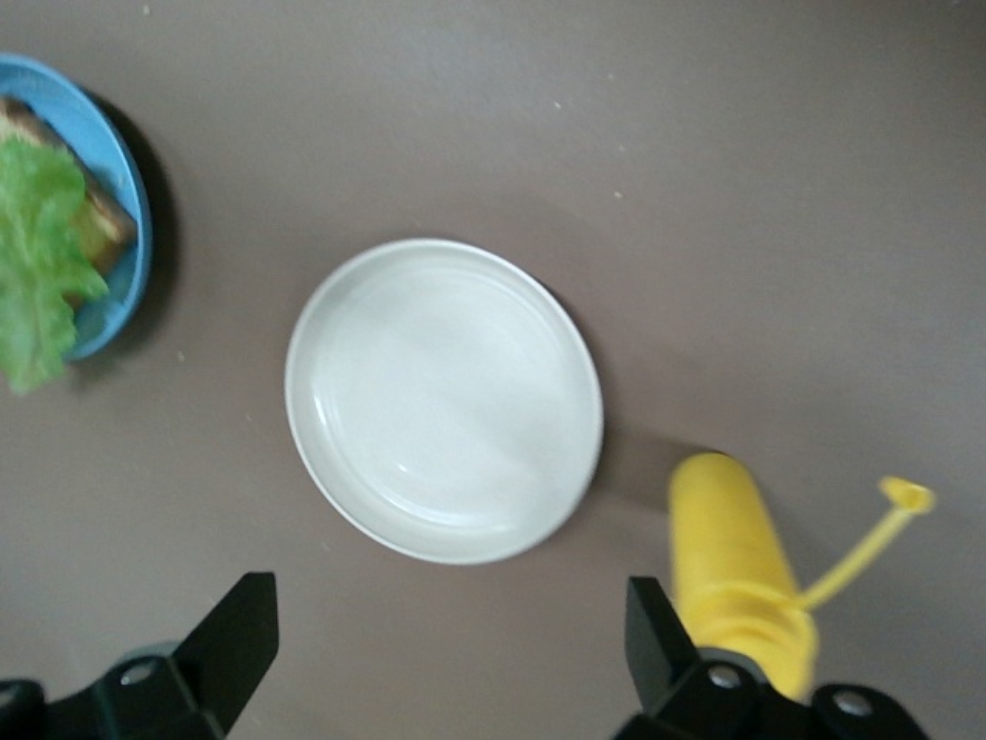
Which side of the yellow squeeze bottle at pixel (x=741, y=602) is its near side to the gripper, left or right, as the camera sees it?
Left
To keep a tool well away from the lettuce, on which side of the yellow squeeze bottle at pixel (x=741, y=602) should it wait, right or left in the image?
Right
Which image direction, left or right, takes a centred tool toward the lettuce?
Left
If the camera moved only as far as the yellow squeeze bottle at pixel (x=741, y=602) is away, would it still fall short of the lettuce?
Yes
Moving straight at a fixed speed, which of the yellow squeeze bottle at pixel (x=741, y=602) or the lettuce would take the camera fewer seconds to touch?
The yellow squeeze bottle
